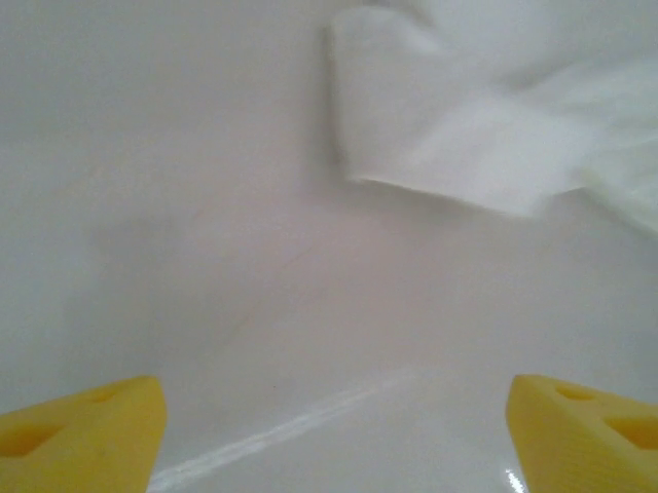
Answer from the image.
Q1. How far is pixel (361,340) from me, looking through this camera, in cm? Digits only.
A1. 20.7

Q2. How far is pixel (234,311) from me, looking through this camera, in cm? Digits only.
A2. 18.0

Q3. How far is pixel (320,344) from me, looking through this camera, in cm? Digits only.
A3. 19.7

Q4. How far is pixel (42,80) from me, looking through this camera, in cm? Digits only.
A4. 14.9

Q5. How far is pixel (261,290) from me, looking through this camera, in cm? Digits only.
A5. 18.5

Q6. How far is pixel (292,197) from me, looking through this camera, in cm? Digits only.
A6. 19.0

